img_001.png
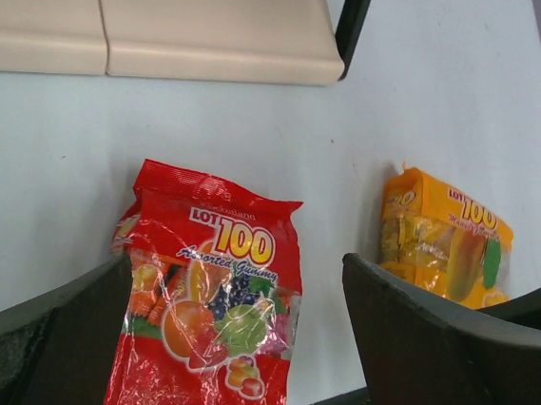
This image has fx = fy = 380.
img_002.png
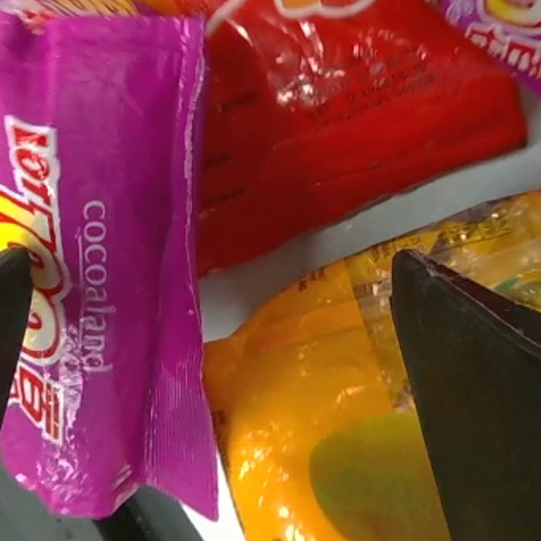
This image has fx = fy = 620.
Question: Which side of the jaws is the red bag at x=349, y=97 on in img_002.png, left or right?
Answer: right

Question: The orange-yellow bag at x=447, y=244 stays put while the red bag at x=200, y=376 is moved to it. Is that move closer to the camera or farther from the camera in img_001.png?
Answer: farther

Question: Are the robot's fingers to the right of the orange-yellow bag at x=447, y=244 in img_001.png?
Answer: no

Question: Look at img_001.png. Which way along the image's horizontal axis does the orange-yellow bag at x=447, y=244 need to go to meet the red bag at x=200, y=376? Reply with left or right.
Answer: left

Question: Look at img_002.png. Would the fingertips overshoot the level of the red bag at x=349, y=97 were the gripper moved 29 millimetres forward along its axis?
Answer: no

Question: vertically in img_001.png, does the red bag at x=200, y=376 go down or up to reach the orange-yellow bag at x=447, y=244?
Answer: up

